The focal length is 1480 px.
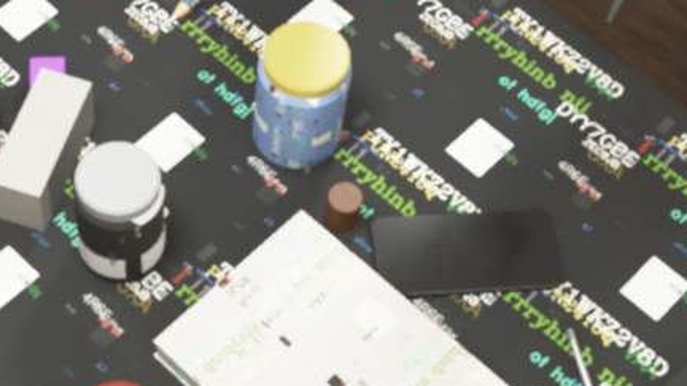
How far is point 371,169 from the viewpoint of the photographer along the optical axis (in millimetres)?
1252

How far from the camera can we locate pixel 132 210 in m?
1.08

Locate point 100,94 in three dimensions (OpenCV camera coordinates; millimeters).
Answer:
(-209, -85, 1262)

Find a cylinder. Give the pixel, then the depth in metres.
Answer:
[342, 207], 1.188 metres

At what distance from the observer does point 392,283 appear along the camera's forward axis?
1.19m

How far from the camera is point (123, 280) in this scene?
116.2 centimetres

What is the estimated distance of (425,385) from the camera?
1.13 metres

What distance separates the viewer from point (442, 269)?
47.26 inches

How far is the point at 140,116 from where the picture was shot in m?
1.25

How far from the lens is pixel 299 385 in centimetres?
111.6
